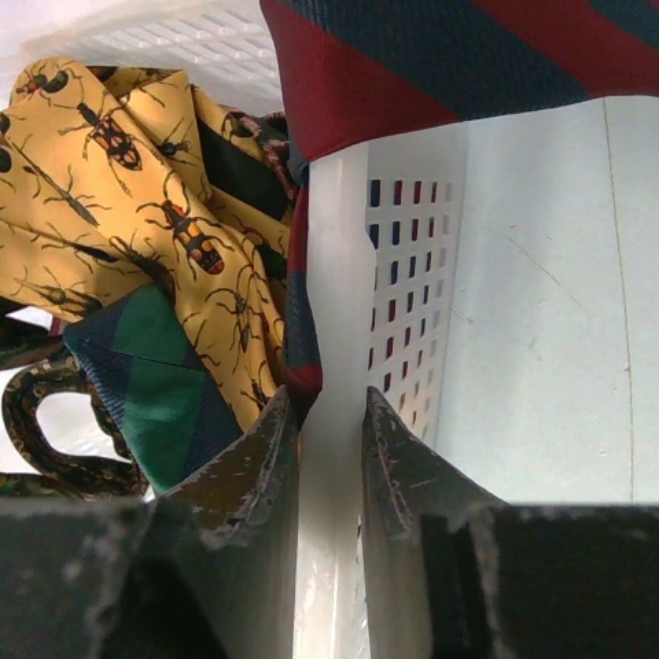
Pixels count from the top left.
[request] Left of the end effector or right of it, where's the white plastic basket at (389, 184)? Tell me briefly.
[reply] right
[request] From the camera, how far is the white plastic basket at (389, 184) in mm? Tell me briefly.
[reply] Estimated at 138 millimeters.
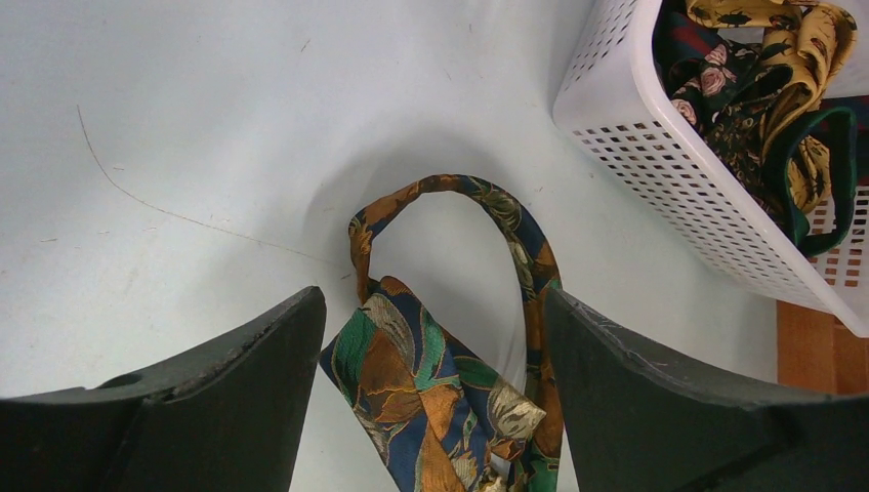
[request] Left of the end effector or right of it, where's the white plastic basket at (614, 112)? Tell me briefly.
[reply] right
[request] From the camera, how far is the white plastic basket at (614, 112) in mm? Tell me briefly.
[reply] Estimated at 264 millimeters.
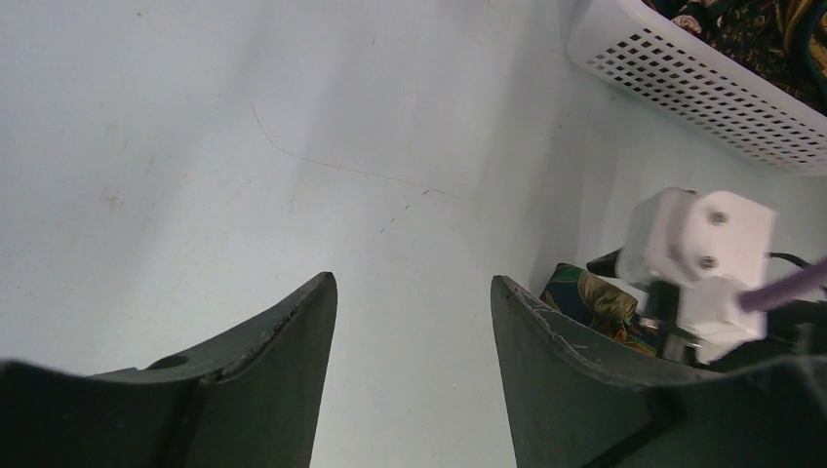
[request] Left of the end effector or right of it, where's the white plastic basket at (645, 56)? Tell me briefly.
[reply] right
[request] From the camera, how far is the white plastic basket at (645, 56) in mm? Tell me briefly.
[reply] Estimated at 324 millimeters.
